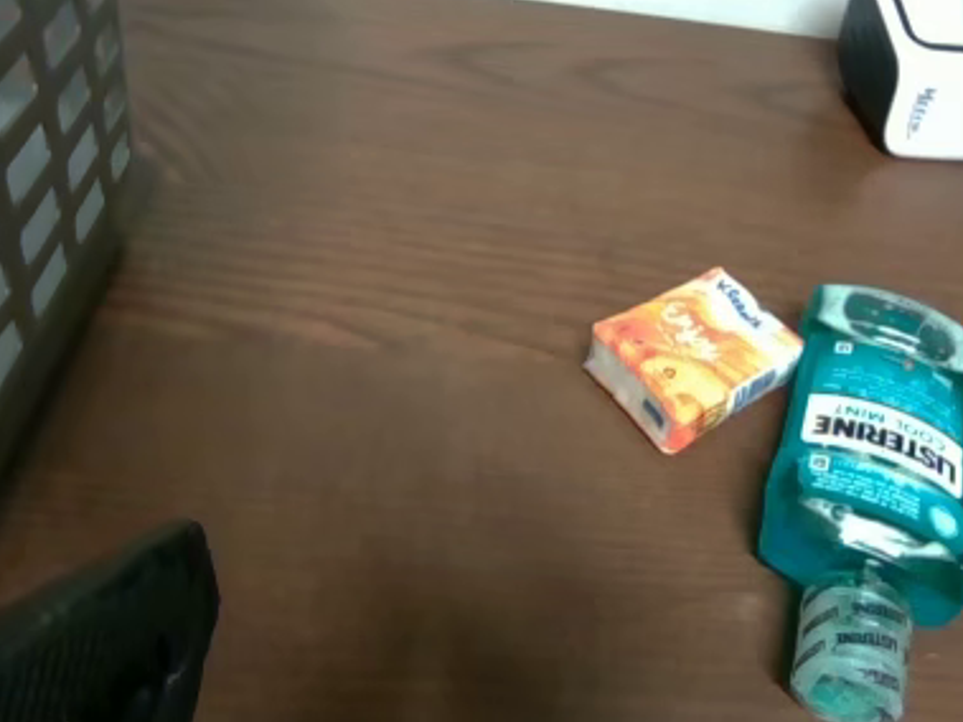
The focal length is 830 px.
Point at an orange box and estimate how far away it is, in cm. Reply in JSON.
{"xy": [692, 352], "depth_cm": 31.5}
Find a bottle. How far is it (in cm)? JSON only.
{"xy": [867, 532], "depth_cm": 25.6}
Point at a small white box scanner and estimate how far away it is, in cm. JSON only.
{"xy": [931, 57], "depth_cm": 47.0}
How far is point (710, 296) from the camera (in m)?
0.339
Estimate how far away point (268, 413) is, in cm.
29.7
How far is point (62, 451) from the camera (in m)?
0.273
